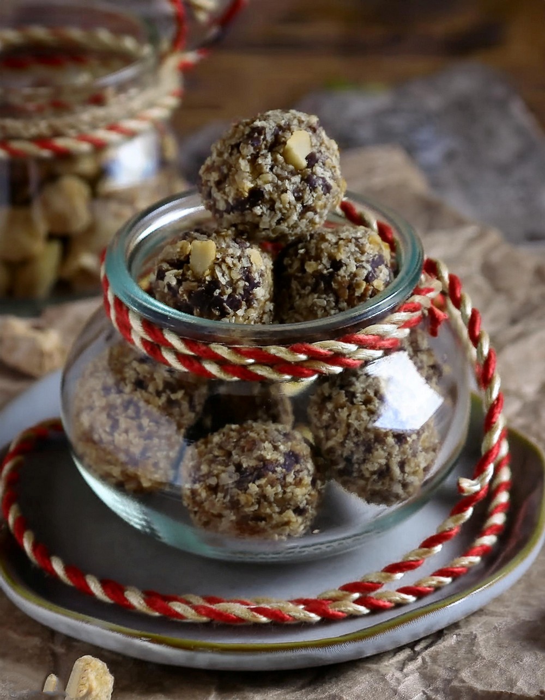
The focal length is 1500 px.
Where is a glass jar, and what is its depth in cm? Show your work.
Position in the image: (260, 428)
Edges: (64, 397), (462, 438)
Apparent size = sqrt((462 - 64)^2 + (438 - 397)^2) = 400 px
Physical size: about 10.3 cm
Depth = focal length * physical size / apparent size = 1500 * 10.3 / 400 = 38.6 cm
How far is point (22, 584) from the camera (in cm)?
39.6
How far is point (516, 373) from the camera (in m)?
0.52
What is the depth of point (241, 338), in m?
0.37
